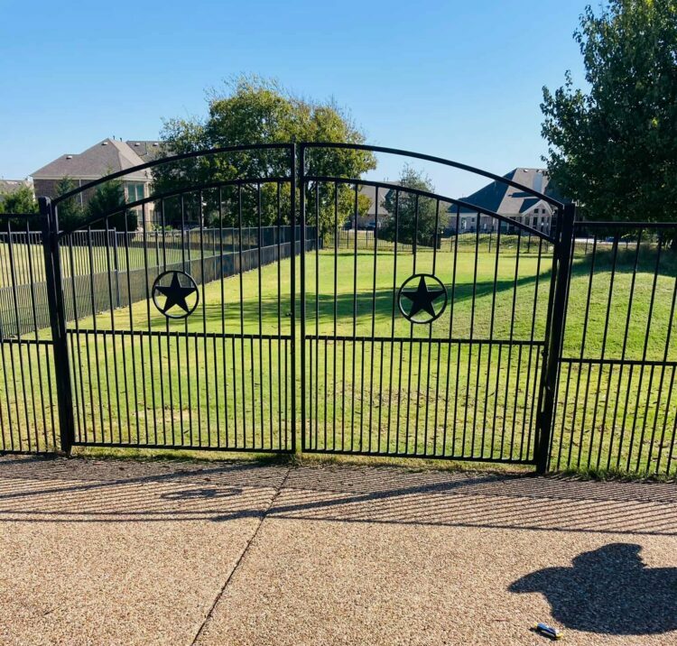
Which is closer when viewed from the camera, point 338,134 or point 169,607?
point 169,607

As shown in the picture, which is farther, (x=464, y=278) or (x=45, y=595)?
(x=464, y=278)

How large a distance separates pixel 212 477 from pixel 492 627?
2.66 metres

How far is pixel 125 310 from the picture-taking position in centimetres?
1483

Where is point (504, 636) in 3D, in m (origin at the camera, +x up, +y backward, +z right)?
(-1.70, -2.87, 0.90)

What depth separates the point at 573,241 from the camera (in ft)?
14.4

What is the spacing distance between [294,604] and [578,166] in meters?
19.3

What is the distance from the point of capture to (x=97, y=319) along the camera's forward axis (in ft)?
42.7

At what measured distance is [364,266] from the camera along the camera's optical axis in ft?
85.1

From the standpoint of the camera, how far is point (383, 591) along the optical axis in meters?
3.22

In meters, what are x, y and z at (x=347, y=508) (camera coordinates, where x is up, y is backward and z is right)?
(-1.47, -4.20, 0.07)

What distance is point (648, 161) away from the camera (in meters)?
17.2

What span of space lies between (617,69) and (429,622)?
63.3ft

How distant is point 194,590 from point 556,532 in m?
2.56

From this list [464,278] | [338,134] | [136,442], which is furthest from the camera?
[338,134]

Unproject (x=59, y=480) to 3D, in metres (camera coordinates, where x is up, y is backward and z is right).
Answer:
(-1.36, -4.58, -2.42)

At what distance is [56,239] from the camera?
4.64 m

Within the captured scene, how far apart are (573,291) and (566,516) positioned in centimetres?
985

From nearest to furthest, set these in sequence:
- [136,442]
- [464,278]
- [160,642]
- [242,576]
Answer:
[160,642] < [242,576] < [136,442] < [464,278]

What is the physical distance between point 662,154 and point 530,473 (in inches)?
624

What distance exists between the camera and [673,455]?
5.39m

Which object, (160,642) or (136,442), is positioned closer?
(160,642)

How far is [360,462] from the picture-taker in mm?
5055
